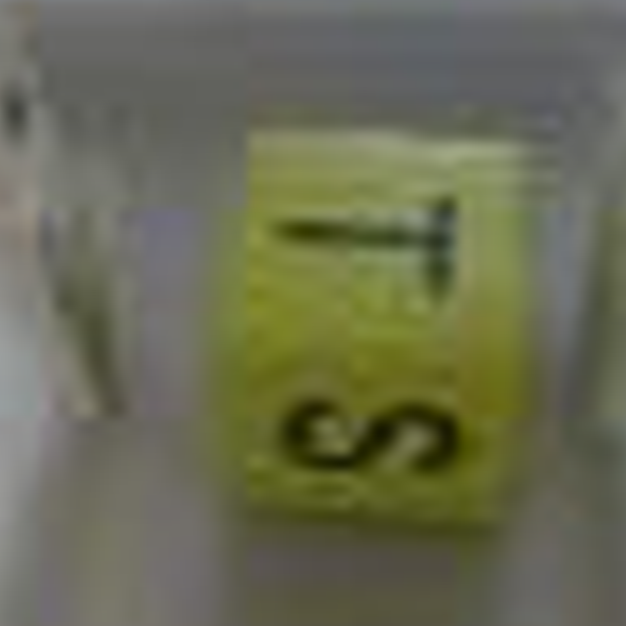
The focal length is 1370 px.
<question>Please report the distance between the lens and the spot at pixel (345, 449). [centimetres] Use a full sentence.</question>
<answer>Looking through the camera, the spot at pixel (345, 449) is about 17.3 cm away.</answer>
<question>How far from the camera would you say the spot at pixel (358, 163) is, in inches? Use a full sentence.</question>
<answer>The camera sees the spot at pixel (358, 163) at a depth of 6.8 in.</answer>
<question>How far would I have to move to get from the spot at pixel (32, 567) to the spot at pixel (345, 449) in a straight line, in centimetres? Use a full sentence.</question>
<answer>From the spot at pixel (32, 567) to the spot at pixel (345, 449) it is 4.1 cm.</answer>
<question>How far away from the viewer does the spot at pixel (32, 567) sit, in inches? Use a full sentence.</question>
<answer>The spot at pixel (32, 567) appears at a camera distance of 6.7 in.</answer>
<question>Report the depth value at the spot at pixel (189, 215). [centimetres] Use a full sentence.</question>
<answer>The depth of the spot at pixel (189, 215) is 20.6 cm.</answer>
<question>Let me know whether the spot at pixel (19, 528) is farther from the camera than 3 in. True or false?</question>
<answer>true</answer>
